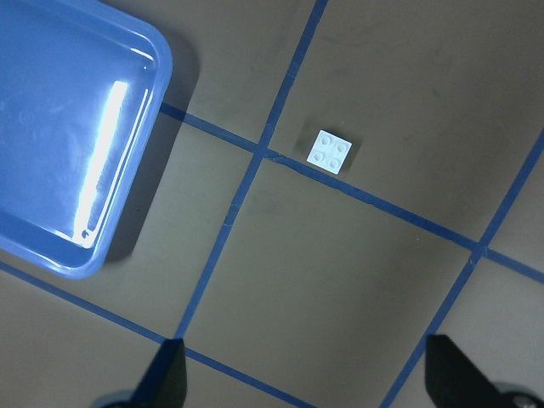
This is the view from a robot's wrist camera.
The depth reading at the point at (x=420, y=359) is 16.6 inches.
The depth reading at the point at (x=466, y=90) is 14.2 inches.
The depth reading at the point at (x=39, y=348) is 18.3 inches.
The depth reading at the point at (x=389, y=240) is 15.6 inches.
